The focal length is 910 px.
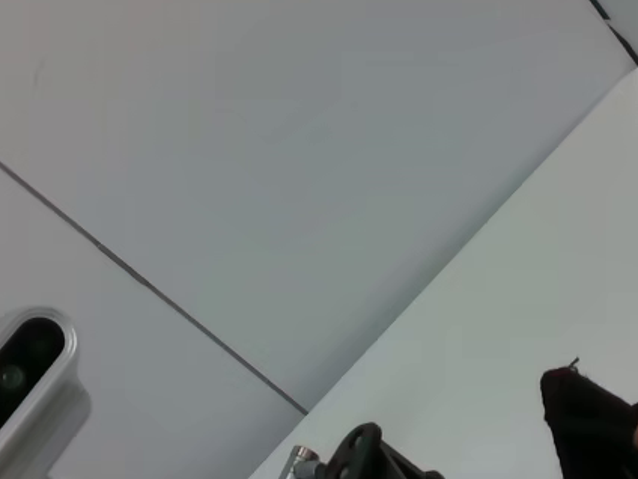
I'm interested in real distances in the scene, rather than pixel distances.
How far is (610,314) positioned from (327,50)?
0.29 m

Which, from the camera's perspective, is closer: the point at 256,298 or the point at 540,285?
the point at 540,285

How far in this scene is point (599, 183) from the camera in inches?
25.94

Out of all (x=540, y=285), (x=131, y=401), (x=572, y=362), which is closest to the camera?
(x=572, y=362)

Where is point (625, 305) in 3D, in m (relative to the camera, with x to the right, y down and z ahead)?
(0.185, 0.040, 0.542)

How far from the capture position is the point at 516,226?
69.8cm

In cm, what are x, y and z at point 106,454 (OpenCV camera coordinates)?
(-16.8, 17.0, 73.3)

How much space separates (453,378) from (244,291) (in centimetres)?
19.4

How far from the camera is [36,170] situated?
659 mm

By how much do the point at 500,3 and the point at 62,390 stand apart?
52.2cm

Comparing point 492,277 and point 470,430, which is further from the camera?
point 492,277

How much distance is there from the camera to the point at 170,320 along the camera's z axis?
0.71 m

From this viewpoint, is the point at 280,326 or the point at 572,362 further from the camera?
the point at 280,326

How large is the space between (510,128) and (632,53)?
123 mm

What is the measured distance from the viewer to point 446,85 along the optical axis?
73.1 cm

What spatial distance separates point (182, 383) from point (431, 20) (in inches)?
13.64

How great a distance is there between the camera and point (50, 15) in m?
0.64

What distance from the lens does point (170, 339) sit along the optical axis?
719 mm

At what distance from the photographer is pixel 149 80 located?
665mm

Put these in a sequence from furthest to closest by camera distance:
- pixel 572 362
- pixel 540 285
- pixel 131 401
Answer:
1. pixel 131 401
2. pixel 540 285
3. pixel 572 362

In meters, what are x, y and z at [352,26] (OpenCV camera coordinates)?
(0.026, -0.161, 0.697)

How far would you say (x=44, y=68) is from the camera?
643 millimetres

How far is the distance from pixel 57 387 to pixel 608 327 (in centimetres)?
34.2
